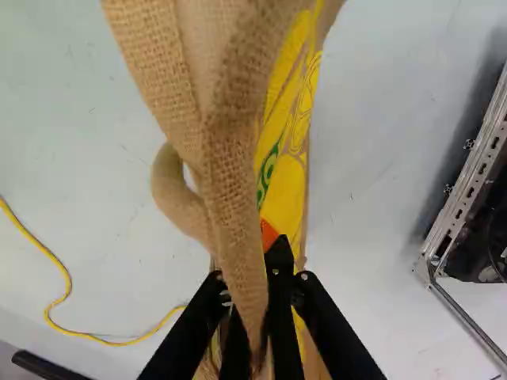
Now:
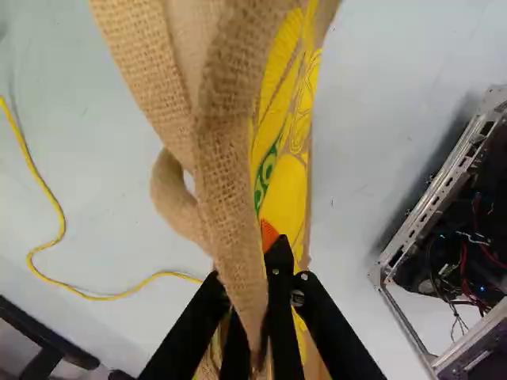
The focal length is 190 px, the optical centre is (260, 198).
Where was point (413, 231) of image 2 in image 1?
[460, 211]
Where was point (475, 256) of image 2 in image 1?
out of view
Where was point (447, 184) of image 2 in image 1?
[493, 146]
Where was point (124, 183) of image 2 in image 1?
[115, 222]
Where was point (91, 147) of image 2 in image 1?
[70, 192]
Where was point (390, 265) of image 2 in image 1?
[438, 256]
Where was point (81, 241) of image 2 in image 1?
[89, 290]
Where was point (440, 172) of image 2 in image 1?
[481, 132]
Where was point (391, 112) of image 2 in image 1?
[405, 72]
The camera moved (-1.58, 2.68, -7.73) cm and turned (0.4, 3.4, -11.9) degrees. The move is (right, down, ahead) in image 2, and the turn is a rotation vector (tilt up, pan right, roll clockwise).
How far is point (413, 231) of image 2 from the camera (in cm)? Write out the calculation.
Same point in image 1: (460, 211)
Lens distortion: too large to triangulate
Depth ≈ 49.5 cm
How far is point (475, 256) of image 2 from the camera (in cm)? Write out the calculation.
Same point in image 1: out of view, so can't triangulate
Depth ≈ 41.7 cm
